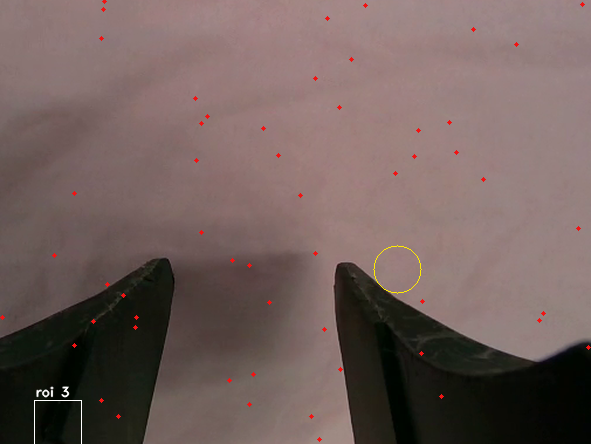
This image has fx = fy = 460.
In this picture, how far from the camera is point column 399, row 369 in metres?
approximately 0.076 m
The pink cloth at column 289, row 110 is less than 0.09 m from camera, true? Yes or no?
no
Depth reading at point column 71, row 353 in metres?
approximately 0.077 m
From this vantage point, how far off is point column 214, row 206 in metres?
approximately 0.159 m
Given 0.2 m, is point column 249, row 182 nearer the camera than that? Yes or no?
yes
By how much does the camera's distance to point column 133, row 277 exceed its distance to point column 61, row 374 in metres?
approximately 0.053 m
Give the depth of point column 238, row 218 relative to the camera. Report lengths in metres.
approximately 0.162 m
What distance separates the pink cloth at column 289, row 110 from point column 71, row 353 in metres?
approximately 0.113 m
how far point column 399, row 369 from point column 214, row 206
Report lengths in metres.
approximately 0.099 m
